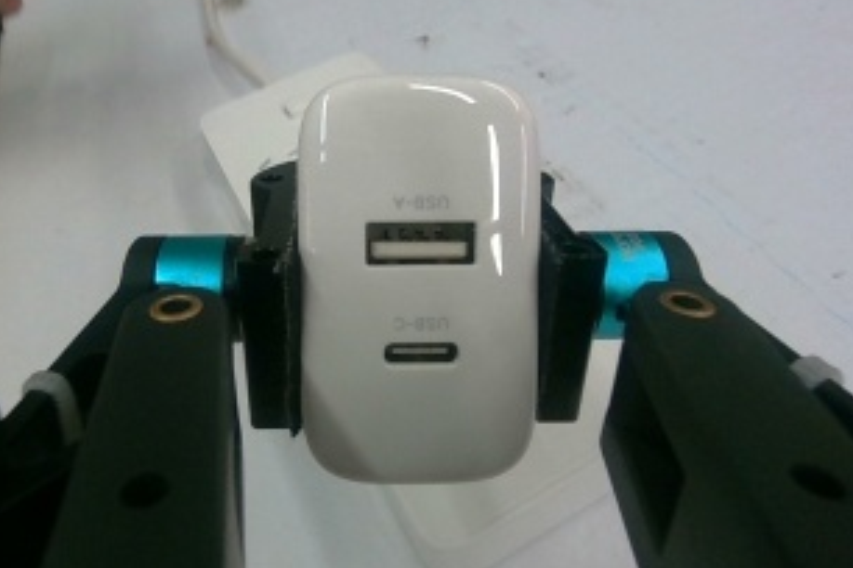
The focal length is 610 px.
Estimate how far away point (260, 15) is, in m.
0.40
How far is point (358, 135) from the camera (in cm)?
8.9
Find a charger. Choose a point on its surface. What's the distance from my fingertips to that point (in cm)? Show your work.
Where the fingertips would meet: at (395, 279), depth ≈ 11.2 cm
Charger: at (413, 274), depth ≈ 8.9 cm
Forward = object depth - fingertip depth = 8.9 - 11.2 = -2.3 cm
Right of the fingertips ≈ 0.1 cm
Down from the fingertips ≈ -0.2 cm
Distance = sqrt(forward^2 + right^2 + down^2) = sqrt((-2.3)^2 + 0.1^2 + (-0.2)^2) = 2.3 cm
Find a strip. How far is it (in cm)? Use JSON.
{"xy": [243, 126], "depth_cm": 26.8}
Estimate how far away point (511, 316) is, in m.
0.09
